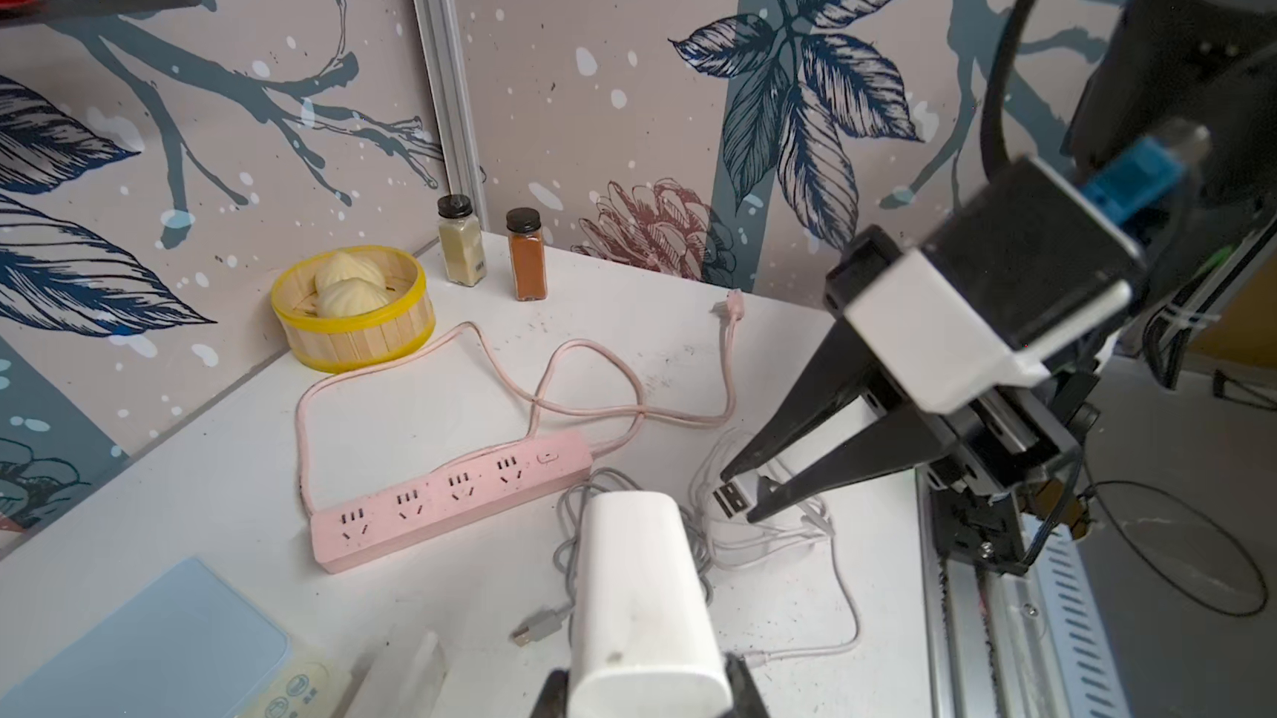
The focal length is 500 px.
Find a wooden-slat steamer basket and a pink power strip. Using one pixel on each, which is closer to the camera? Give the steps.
Wooden-slat steamer basket: at (351, 343), depth ≈ 54.7 cm
Pink power strip: at (410, 512), depth ≈ 40.9 cm
Comparison: 40.9 < 54.7
Answer: pink power strip
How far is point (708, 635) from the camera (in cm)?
8.7
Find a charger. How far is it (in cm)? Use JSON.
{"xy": [395, 698], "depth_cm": 29.2}
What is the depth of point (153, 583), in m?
0.353
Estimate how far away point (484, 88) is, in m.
0.763
